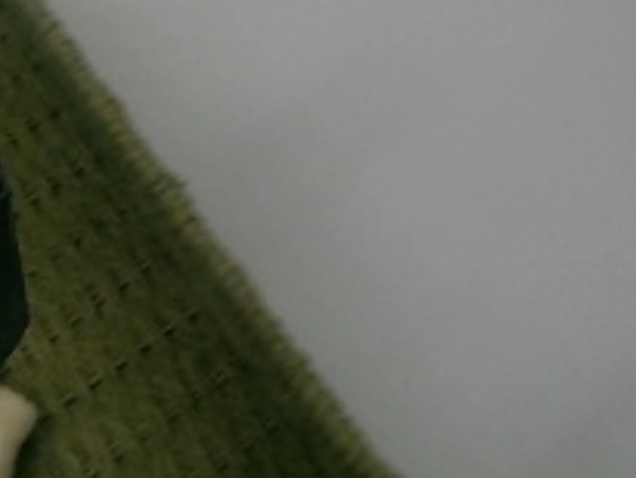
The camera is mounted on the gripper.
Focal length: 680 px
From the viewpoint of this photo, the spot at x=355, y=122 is 0.284 meters away.
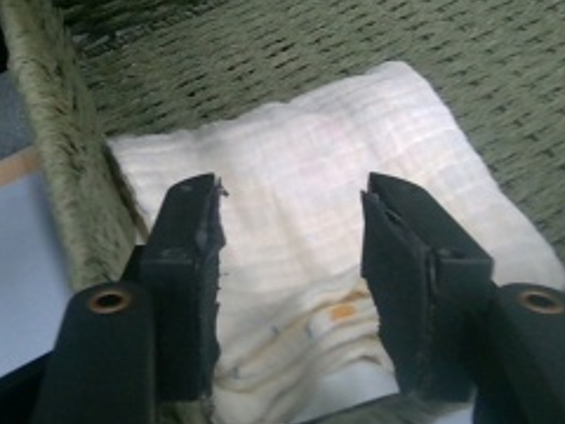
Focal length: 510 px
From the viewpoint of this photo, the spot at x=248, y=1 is 0.313 meters away.
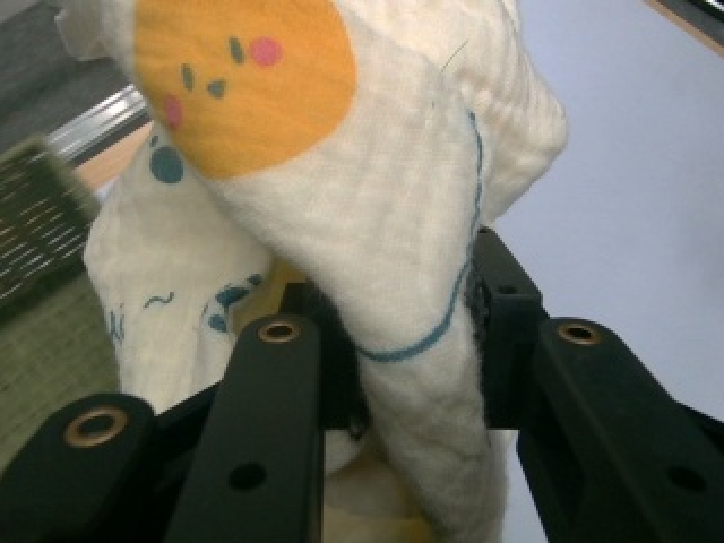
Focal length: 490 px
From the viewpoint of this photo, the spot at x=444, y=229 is 0.079 meters away.
